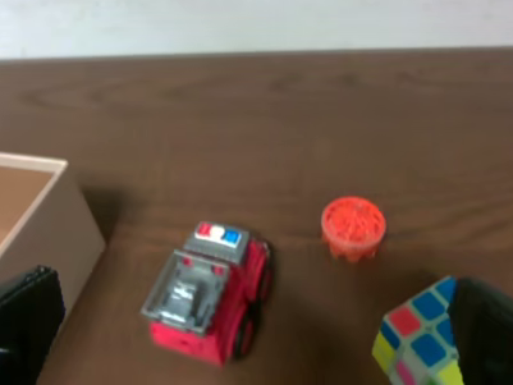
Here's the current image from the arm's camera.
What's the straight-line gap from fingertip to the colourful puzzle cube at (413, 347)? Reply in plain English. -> Measured from the fingertips, the colourful puzzle cube at (413, 347) is 7.2 inches away.
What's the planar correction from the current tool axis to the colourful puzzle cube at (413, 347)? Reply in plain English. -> In the gripper frame, pointing the fingers straight at the colourful puzzle cube at (413, 347) calls for a shift of 3.6 inches to the right and 4.9 inches down.
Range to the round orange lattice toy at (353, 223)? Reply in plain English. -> The image puts the round orange lattice toy at (353, 223) at a depth of 13.3 inches.
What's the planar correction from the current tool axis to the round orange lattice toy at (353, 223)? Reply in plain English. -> The in-plane displacement from the gripper axis to the round orange lattice toy at (353, 223) amounts to 3.2 inches to the right and 4.8 inches down.
